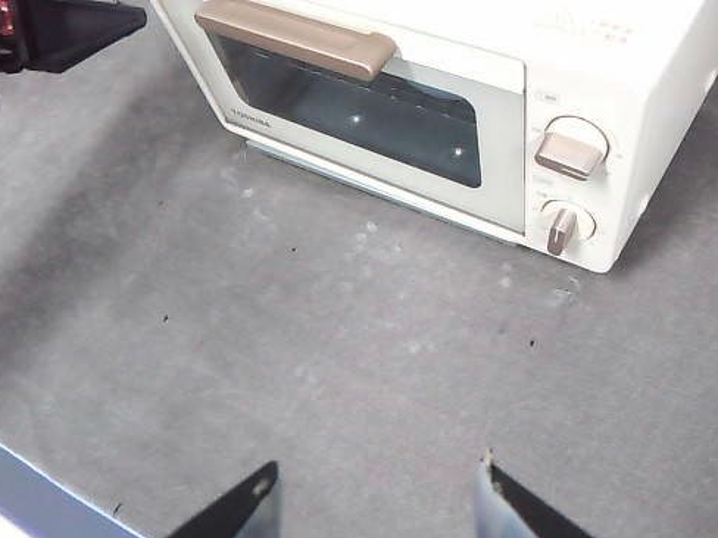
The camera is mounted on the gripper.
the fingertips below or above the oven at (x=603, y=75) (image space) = below
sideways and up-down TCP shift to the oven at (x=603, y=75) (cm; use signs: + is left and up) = -10.9, 8.0
